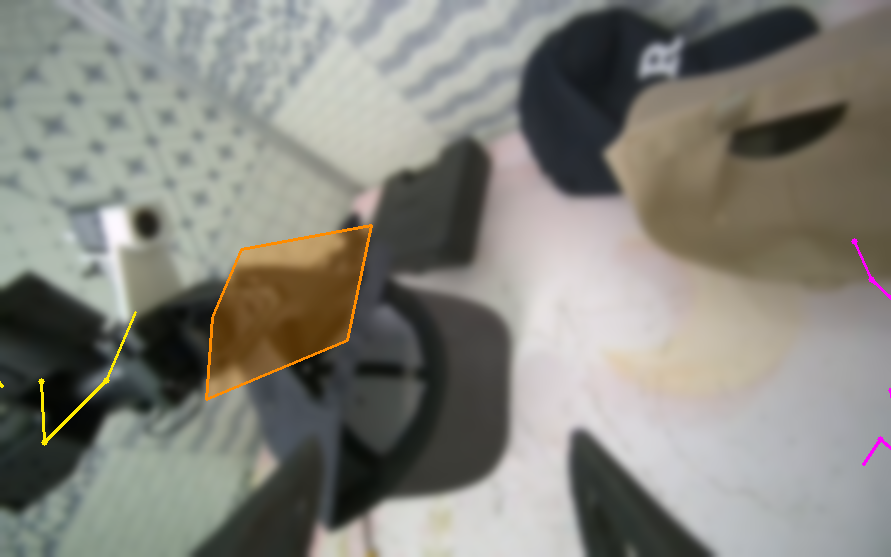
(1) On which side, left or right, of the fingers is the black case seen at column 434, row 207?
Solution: left
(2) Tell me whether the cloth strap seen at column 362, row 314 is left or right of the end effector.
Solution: left
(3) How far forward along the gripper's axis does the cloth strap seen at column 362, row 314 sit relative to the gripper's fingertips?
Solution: roughly 13.0 cm
